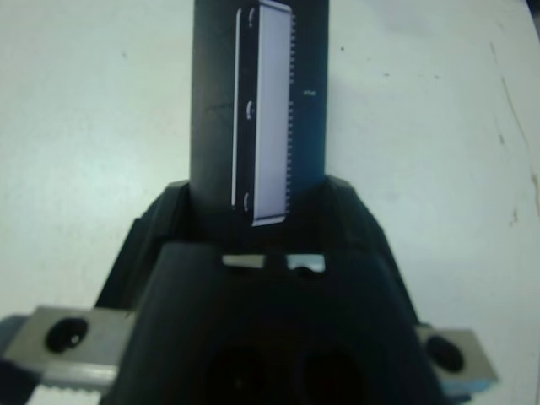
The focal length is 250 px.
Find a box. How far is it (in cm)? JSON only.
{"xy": [261, 51], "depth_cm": 9.4}
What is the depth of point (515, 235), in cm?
14.7
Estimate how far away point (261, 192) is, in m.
0.095
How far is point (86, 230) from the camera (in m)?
0.128
